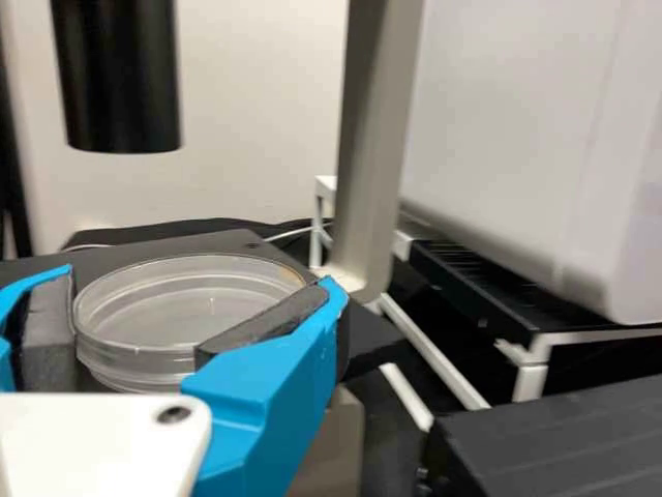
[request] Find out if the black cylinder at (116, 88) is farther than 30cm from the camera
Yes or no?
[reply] no
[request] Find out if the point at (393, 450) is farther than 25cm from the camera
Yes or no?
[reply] yes
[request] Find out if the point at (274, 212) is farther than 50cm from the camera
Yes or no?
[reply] yes
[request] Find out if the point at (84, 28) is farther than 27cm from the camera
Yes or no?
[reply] no
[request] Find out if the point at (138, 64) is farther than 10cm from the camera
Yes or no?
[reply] yes
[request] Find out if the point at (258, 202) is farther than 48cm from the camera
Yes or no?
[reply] yes
